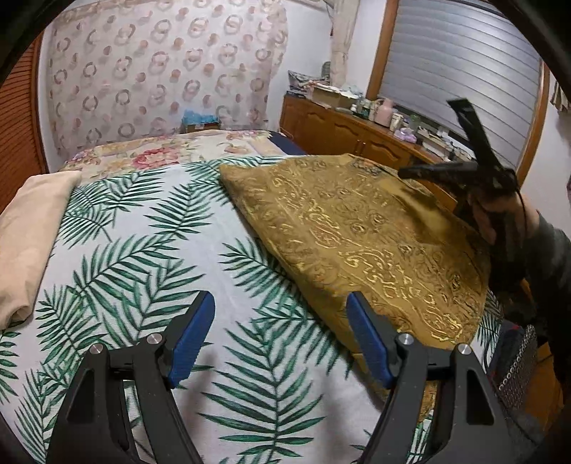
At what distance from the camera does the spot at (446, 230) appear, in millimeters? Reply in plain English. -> I'd estimate 260 millimetres.
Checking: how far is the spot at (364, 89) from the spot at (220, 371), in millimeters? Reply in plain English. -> Best guess: 2260 millimetres.
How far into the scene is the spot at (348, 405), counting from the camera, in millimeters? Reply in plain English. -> Roughly 119 millimetres from the viewpoint.
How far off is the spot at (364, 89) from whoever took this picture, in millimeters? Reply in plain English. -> I'd estimate 1600 millimetres.
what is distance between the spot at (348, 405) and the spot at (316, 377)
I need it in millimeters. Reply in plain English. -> 34 millimetres or so.
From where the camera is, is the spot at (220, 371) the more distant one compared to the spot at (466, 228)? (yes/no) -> No
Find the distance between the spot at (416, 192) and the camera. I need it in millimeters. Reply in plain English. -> It's roughly 323 millimetres from the lens.
